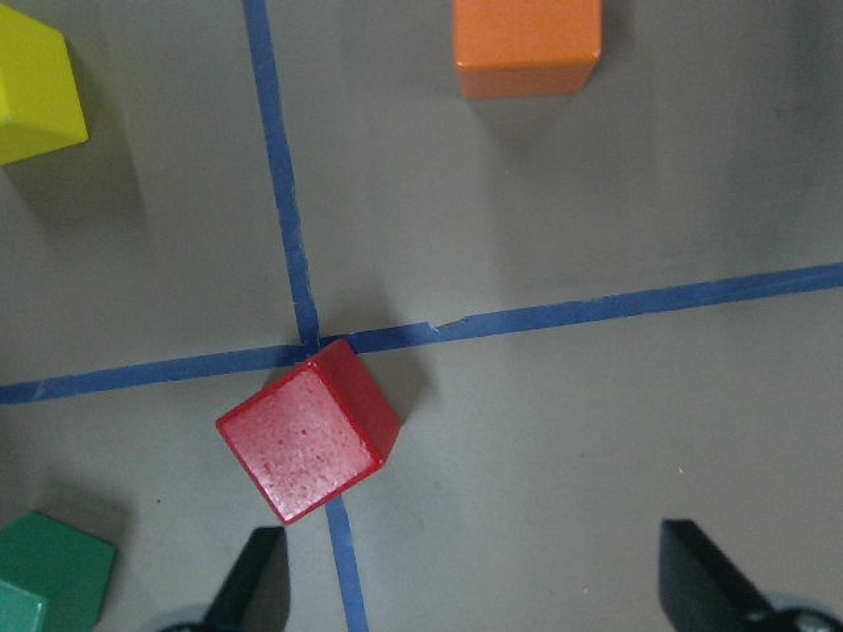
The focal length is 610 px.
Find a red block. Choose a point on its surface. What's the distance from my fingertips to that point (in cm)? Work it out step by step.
Where the fingertips would meet: at (469, 536), depth ≈ 16.0 cm
Red block: at (320, 428), depth ≈ 23.1 cm
Forward = object depth - fingertip depth = 23.1 - 16.0 = 7.1 cm
Right of the fingertips ≈ -5.1 cm
Down from the fingertips ≈ -1.5 cm
Distance = sqrt(forward^2 + right^2 + down^2) = sqrt(7.1^2 + (-5.1)^2 + (-1.5)^2) = 8.9 cm
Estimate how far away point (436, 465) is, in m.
0.277
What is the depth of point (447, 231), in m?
0.264
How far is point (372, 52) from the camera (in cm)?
25.9
